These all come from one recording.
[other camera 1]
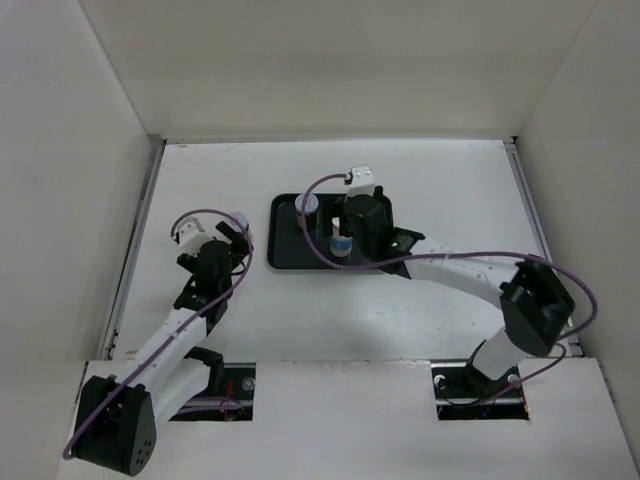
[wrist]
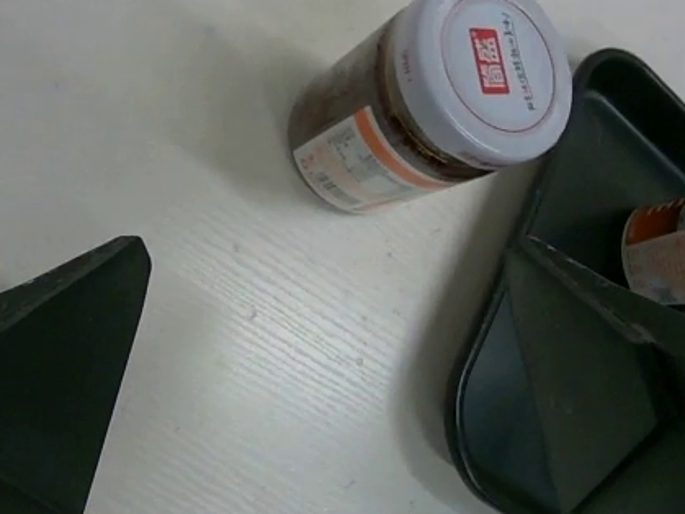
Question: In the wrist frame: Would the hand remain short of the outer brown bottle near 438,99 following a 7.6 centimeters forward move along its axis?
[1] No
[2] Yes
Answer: [1]

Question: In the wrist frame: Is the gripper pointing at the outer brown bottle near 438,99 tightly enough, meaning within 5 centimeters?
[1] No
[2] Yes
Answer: [2]

